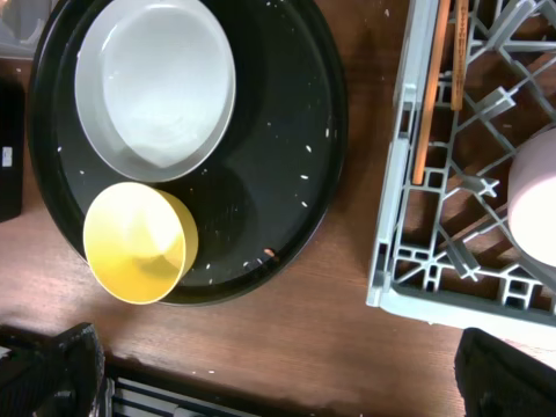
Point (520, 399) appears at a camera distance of 2.8 inches.
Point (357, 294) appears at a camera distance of 14.0 inches.
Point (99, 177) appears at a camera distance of 16.9 inches.
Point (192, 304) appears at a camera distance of 15.4 inches.
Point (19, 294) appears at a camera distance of 19.6 inches.
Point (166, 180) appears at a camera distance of 14.9 inches.
